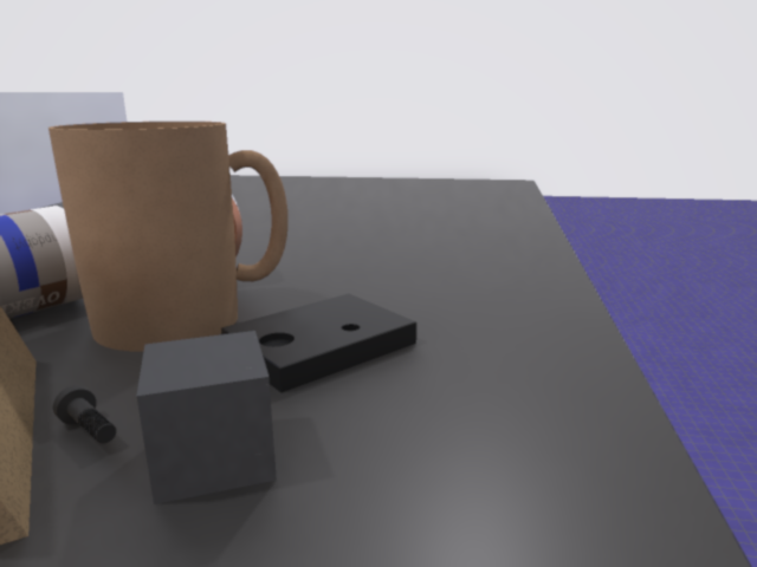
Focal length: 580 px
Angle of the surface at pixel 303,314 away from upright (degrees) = 90
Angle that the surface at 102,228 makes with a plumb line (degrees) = 1
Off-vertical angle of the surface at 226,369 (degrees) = 90
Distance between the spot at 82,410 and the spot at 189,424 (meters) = 0.068
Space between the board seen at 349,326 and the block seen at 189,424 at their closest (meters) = 0.023
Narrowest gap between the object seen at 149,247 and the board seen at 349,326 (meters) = 0.017
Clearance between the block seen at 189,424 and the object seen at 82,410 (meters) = 0.014
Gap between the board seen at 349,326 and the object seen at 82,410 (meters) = 0.068
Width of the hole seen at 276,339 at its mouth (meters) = 0.018
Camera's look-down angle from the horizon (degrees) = 18
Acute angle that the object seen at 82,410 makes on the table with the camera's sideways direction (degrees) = 43
